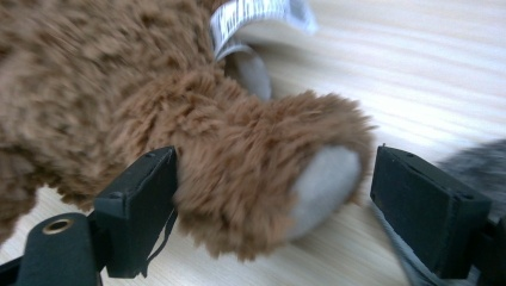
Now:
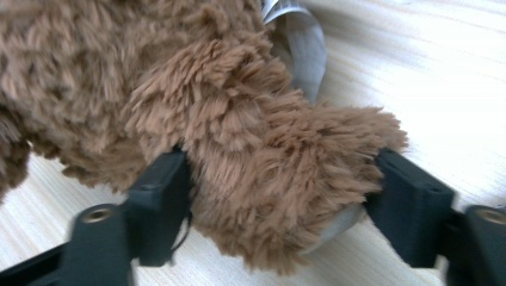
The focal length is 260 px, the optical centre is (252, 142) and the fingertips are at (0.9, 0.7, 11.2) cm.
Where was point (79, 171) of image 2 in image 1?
[76, 196]
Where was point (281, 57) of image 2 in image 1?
[231, 77]
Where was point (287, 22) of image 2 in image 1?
[236, 57]
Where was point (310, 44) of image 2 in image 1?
[256, 72]
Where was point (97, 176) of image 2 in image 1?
[92, 199]
